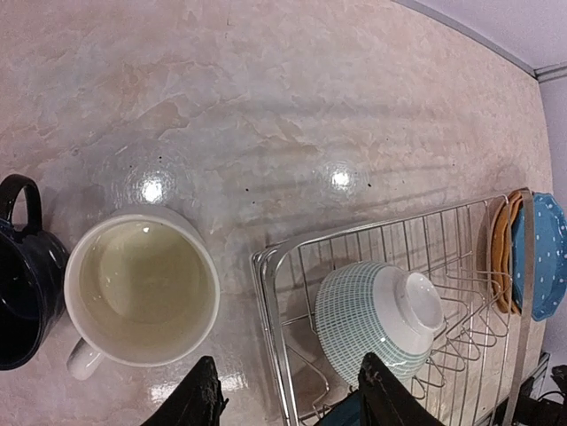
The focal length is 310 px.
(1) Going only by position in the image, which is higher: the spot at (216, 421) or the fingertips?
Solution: the fingertips
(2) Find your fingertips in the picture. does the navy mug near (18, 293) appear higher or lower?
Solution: higher
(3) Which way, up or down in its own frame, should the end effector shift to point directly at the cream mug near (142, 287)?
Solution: down
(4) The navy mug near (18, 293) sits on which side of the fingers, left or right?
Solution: left
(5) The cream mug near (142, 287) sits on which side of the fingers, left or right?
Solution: left
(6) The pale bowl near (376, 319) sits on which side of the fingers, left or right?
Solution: right
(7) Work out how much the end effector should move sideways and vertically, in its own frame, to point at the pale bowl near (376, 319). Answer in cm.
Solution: right: 6.0 and down: 5.9
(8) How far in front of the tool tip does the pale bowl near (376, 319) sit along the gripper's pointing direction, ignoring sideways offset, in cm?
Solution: 7.9
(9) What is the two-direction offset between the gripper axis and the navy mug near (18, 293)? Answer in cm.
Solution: left: 22.0 and down: 5.3
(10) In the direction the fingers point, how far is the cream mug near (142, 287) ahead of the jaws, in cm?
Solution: 11.9
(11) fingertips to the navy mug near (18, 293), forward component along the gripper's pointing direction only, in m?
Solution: 0.077
